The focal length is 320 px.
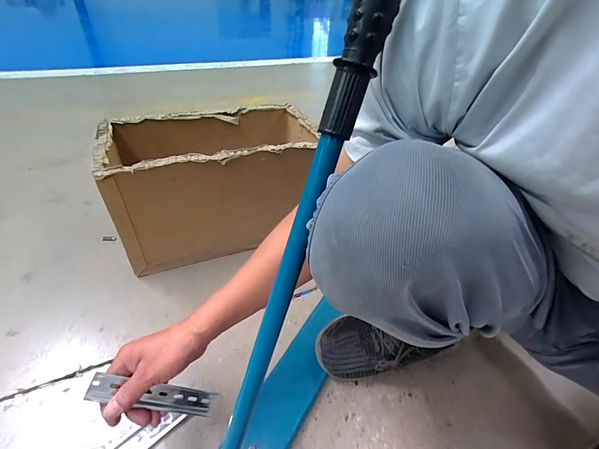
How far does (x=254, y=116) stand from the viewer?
79.9 cm

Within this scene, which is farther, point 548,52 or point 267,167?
point 267,167

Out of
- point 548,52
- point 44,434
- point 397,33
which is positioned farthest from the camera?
point 44,434

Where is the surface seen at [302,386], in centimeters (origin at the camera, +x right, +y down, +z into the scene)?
(0.5, 26.4, 51.7)

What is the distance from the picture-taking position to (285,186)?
2.314 feet

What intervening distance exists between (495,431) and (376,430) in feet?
0.632

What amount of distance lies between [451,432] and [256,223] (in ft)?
1.745

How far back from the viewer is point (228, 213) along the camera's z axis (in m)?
0.696

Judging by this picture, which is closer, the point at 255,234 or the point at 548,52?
the point at 548,52

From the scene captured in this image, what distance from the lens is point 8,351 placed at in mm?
550

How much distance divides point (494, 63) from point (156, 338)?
43.6cm

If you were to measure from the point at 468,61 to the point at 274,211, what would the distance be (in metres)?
0.565

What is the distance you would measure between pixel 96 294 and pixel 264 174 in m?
0.416

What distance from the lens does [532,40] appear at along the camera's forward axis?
18.8 cm

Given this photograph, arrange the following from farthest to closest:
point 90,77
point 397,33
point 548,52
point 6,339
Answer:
point 90,77 → point 6,339 → point 397,33 → point 548,52

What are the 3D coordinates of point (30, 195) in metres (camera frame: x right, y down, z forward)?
(-0.717, -0.078, 0.847)

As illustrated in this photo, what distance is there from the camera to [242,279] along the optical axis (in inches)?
16.59

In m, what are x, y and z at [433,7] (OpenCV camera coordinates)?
(0.090, -0.147, 0.215)

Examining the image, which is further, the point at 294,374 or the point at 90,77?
the point at 90,77

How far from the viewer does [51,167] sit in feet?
3.082

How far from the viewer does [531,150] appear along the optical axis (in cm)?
20.3

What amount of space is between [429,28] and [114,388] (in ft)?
1.616

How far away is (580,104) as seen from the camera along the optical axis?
0.589 ft
